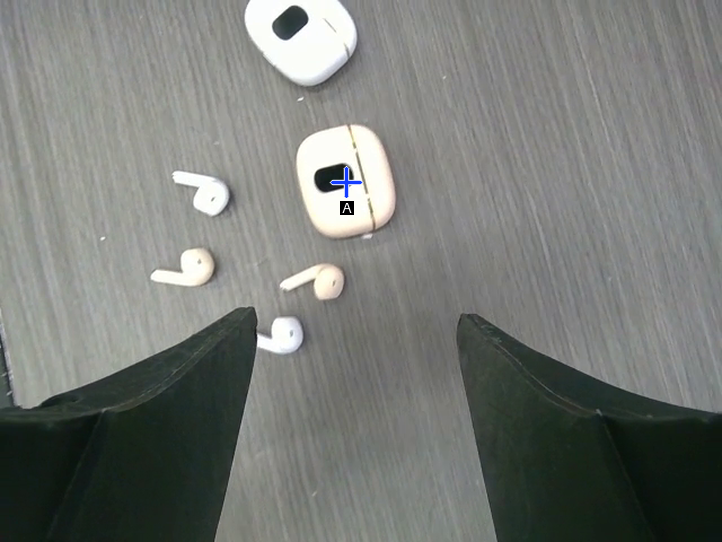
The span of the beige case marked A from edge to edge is 1.7 inches.
